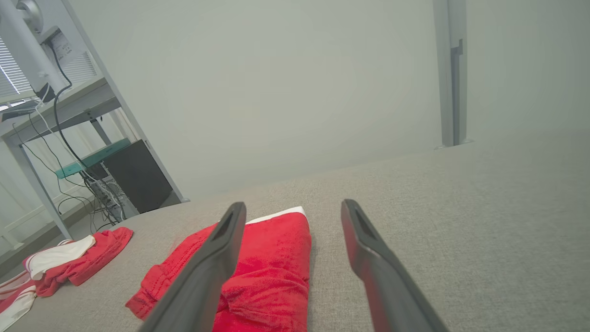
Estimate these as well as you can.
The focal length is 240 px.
Please identify which of the spot at <288, 11> and the spot at <372, 159> is nearest the camera.
Answer: That's the spot at <288, 11>.
What depth would a depth sensor at the camera report for the spot at <164, 168> in centimetres?
Answer: 90.3 centimeters, roughly.
Say the depth of the spot at <520, 126>. Measure in centimetres.
Answer: The camera is 62.3 centimeters from the spot at <520, 126>.
What is the Euclidean distance between the spot at <62, 112> and the spot at <520, 126> in centimetres?
Answer: They're about 153.1 centimeters apart.
In this photo, does the spot at <251, 162> lie less than 50 centimeters from the point the shot was taken from?
Answer: No.
